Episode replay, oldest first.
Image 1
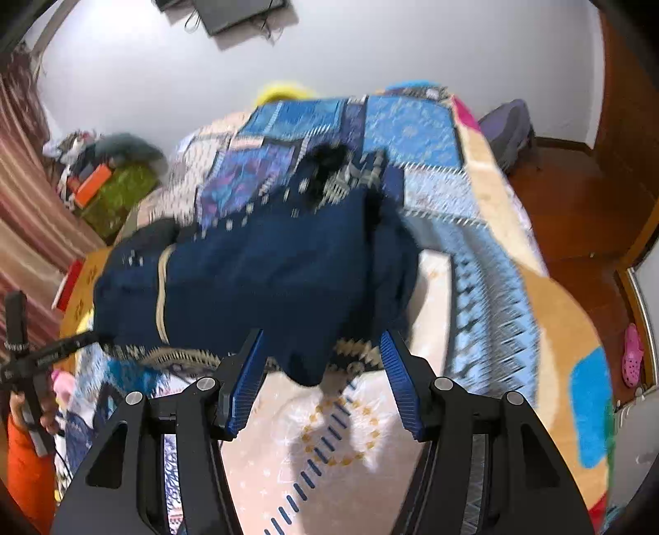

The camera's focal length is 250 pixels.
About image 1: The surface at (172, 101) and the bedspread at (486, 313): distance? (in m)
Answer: 1.631
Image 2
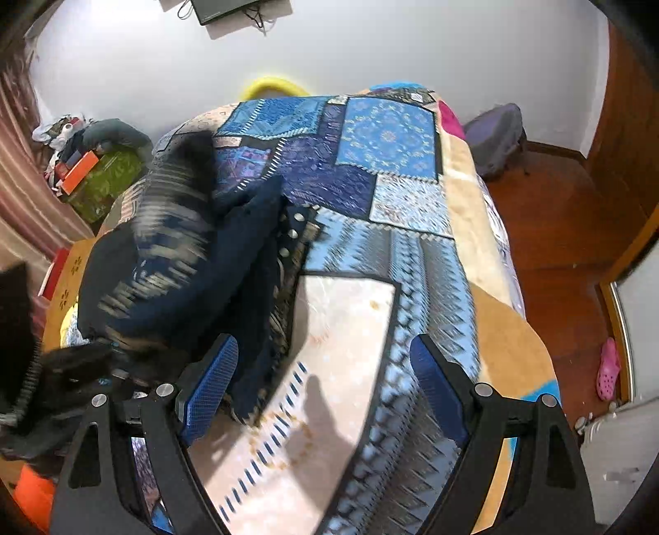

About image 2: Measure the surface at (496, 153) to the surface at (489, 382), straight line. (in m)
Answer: 1.182
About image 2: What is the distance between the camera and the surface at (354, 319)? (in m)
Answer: 0.203
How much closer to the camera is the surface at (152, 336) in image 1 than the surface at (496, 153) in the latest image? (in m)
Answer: 0.657
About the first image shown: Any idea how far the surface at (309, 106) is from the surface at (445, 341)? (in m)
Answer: 0.583
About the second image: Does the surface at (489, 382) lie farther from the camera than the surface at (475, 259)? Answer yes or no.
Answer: No.
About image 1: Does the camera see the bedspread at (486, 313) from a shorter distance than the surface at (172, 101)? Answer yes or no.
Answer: Yes.
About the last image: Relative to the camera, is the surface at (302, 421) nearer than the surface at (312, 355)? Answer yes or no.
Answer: Yes.
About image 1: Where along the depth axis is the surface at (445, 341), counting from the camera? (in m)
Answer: 0.156
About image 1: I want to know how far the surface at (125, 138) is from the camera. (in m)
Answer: 1.009
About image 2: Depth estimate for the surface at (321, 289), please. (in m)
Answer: 0.227
